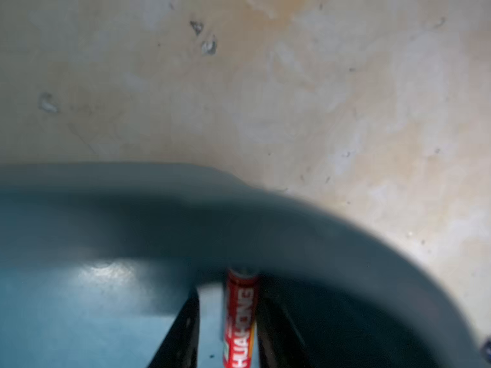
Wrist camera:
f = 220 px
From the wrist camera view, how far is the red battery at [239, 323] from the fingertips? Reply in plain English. Right now, the red battery at [239, 323] is 0.9 cm from the gripper tips.
